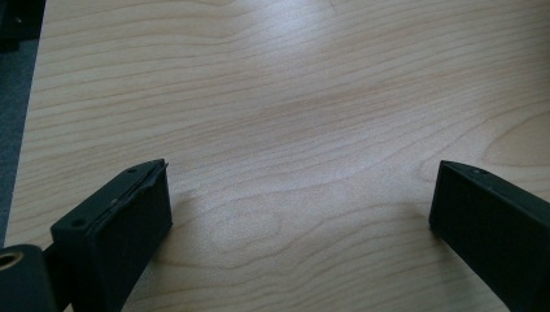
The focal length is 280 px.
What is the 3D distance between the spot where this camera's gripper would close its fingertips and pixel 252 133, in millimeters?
25

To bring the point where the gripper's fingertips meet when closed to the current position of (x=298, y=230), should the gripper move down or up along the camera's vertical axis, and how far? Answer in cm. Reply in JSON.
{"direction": "down", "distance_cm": 1.8}

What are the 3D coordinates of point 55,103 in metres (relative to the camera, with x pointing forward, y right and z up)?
(0.121, -0.096, 0.023)

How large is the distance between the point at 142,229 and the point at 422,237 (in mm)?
87

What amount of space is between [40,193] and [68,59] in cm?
6.8

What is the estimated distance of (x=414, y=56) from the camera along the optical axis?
0.13 metres

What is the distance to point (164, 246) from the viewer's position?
9.5cm

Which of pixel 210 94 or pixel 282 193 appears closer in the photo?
pixel 282 193

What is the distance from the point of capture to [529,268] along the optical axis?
0.192ft

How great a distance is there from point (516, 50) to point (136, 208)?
175 millimetres

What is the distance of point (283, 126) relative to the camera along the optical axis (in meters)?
0.12

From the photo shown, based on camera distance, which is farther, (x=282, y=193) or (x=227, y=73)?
(x=227, y=73)

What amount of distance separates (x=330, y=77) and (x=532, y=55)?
0.320 ft

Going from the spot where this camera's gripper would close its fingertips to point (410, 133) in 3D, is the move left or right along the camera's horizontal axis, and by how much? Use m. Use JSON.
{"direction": "right", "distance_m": 0.045}

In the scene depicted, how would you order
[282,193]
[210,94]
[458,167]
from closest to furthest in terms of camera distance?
[458,167] < [282,193] < [210,94]

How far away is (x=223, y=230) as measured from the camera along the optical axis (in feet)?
0.32

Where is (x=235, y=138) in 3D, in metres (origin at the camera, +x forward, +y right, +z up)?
(0.113, -0.016, 0.007)

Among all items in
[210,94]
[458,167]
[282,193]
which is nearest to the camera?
[458,167]

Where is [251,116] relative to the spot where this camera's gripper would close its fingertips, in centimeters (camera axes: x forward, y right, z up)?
(0.4, -2.0, 2.4)

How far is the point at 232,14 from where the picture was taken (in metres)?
0.15

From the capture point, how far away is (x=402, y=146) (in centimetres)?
11.1

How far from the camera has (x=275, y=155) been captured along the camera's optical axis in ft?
0.36

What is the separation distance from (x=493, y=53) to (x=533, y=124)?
0.131ft

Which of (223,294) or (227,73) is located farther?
(227,73)

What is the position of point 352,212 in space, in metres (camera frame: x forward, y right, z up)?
(0.099, 0.027, -0.020)

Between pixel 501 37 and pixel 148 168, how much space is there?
0.559 ft

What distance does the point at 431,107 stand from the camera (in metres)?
0.12
